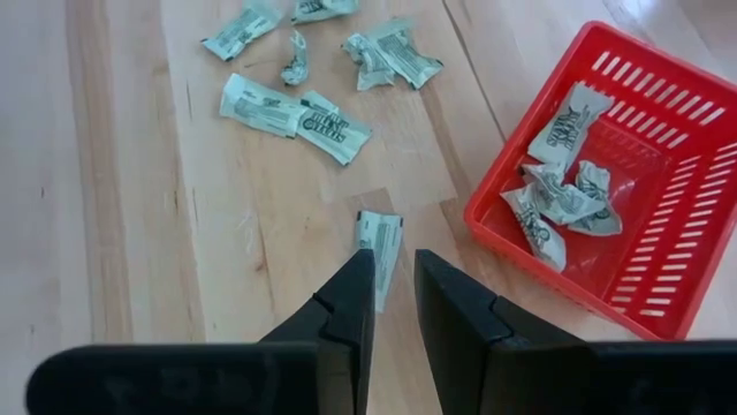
Query: For the red bin at x=679, y=259 to be kept by the crop, which half of the frame should be trimmed off, left or right? Answer in JSON.
Result: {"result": "left"}
Query: Which way should the camera turn, left or right, for the red bin at x=679, y=259 to still be visible after whatever is at the centre of the current view has left the frame? Answer in JSON.
Result: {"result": "right"}
